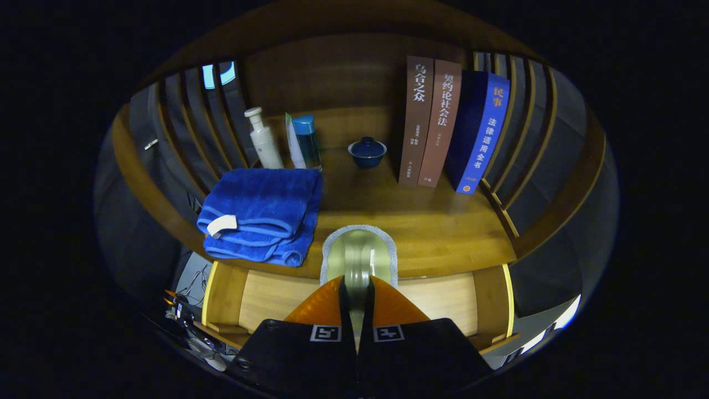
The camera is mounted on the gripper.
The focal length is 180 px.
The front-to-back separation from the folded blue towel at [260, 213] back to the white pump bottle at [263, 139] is 7.9 cm.
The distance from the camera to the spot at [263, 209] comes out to 22.2 cm.
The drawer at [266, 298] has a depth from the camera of 28.5 cm.
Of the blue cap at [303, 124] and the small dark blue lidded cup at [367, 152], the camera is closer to the blue cap.
